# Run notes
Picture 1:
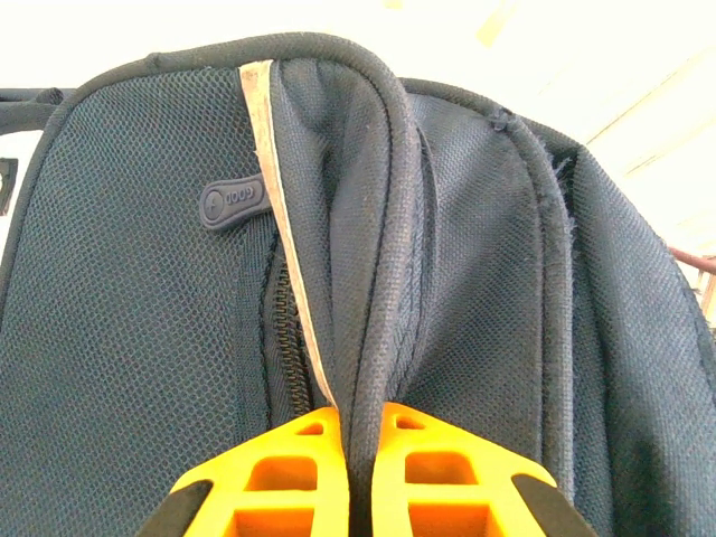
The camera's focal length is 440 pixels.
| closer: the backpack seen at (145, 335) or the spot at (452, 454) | spot at (452, 454) |
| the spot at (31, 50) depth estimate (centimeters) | 35.3 |
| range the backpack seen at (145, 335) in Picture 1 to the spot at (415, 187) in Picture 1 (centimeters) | 8.3 |
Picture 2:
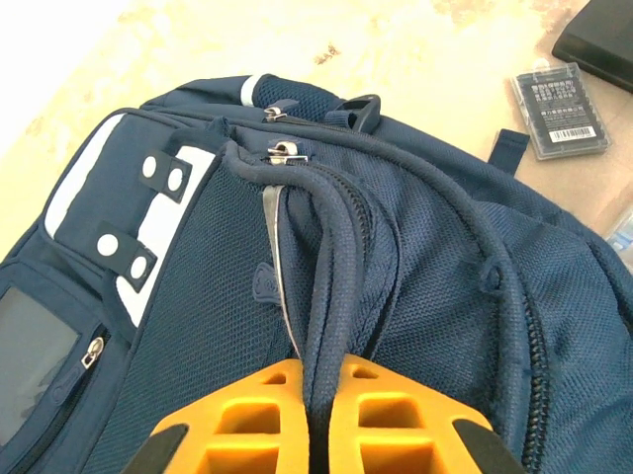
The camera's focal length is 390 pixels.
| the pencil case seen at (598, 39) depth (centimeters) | 33.2 |
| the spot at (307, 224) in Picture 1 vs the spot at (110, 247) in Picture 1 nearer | spot at (307, 224) in Picture 1 |
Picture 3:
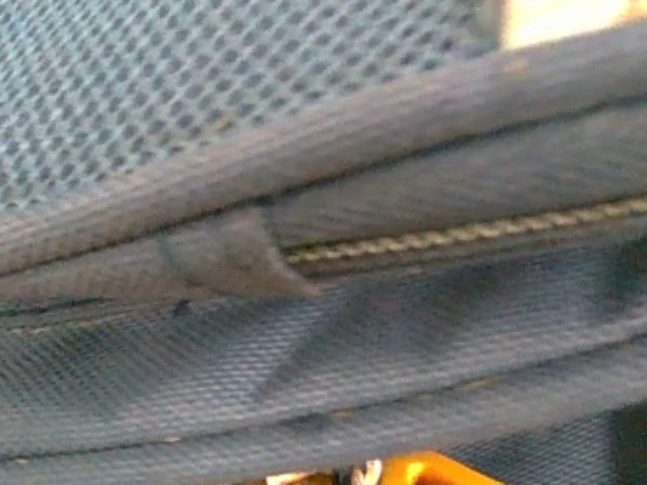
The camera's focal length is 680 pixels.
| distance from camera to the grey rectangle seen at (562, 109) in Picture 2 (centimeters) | 32.7 |
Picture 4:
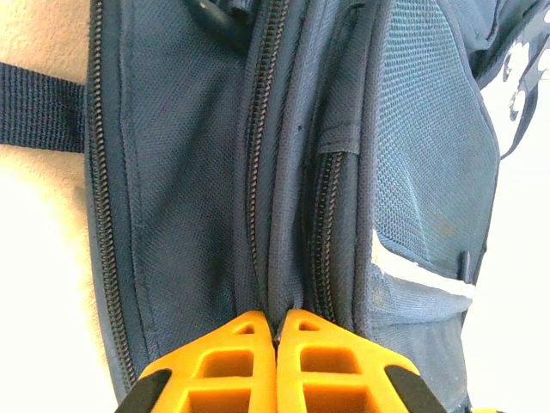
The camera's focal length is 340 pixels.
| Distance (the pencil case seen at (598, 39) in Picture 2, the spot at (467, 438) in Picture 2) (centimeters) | 40.7 |
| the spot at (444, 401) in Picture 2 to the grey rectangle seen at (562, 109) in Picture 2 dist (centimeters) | 34.9 |
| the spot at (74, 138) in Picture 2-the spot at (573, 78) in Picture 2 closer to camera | spot at (573, 78) in Picture 2 |
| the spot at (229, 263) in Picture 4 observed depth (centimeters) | 12.9 |
